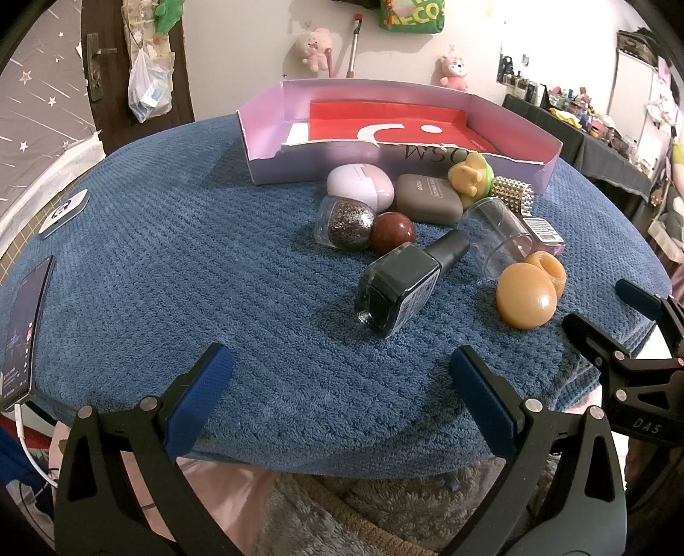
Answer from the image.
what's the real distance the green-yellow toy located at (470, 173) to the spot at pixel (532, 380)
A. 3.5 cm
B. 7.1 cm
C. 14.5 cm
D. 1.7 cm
C

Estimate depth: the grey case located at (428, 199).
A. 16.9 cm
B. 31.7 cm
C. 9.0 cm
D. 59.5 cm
A

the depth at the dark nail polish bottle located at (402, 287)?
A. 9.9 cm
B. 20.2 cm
A

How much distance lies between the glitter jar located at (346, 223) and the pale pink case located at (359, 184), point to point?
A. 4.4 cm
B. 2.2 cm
A

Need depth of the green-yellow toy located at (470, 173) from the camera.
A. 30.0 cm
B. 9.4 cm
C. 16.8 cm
C

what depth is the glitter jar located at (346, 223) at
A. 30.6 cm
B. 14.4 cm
B

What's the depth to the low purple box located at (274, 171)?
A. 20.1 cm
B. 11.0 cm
A

